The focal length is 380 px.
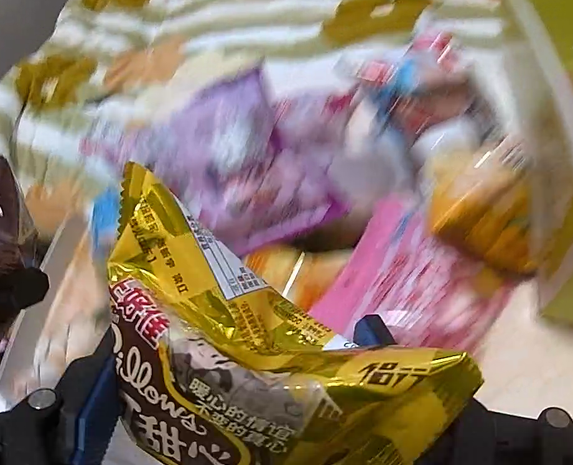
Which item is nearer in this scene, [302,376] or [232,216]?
[302,376]

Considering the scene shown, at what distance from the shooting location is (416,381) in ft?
0.223

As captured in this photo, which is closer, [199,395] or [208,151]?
[199,395]

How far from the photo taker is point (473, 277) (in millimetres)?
181

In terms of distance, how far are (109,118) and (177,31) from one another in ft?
1.207

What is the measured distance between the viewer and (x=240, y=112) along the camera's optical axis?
0.221m

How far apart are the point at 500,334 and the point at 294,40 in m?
0.743

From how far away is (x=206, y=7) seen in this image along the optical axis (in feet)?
3.047

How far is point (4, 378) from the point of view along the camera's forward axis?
249 millimetres

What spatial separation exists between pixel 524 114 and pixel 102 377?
0.955 feet

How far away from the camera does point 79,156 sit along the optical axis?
2.463ft

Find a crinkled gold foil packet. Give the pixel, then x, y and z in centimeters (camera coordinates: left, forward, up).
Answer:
[282, 361], at (0.0, 8.3, -2.9)

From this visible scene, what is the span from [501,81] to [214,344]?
36.1 centimetres

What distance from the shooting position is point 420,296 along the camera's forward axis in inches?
6.59

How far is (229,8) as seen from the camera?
0.892 metres

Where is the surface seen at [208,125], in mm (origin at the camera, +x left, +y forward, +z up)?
(45, 213, 62)

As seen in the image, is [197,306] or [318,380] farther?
[197,306]

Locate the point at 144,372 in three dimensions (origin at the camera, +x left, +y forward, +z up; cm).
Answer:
(3.4, 8.3, -3.4)
